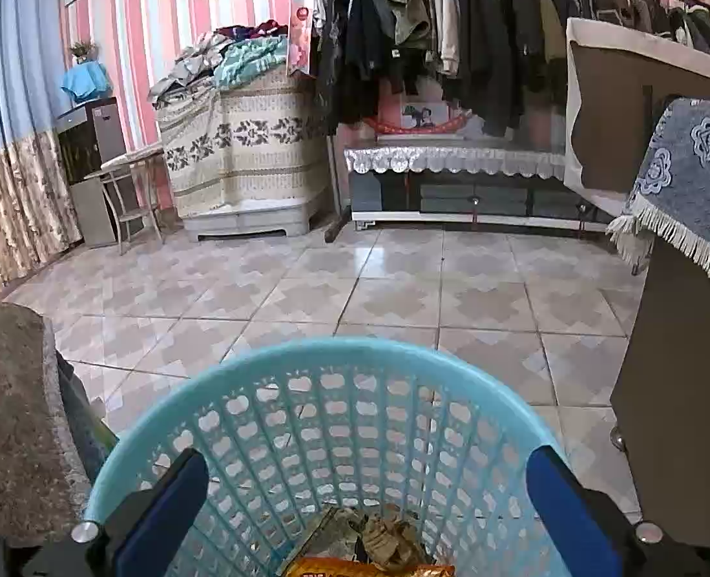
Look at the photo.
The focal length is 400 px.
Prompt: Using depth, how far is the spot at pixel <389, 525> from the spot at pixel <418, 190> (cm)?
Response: 166

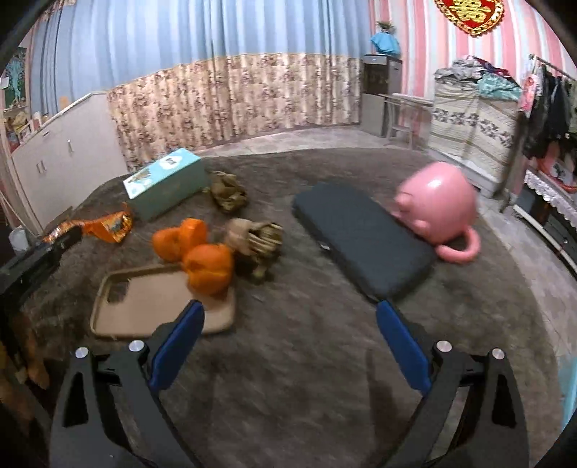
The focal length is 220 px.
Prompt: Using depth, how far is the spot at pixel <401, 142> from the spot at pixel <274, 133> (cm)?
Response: 145

